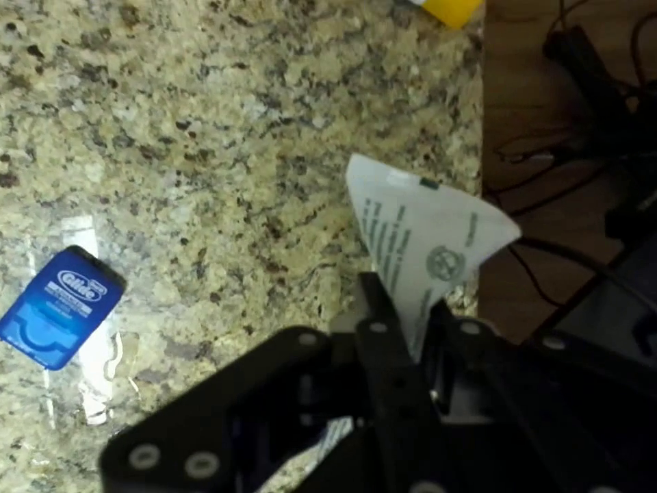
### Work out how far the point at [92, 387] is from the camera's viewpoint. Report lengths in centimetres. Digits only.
28.0

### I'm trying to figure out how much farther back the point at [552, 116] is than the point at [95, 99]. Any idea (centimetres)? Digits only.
78.3

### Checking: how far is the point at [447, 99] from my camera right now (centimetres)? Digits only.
31.0

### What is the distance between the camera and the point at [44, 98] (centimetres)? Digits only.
25.3

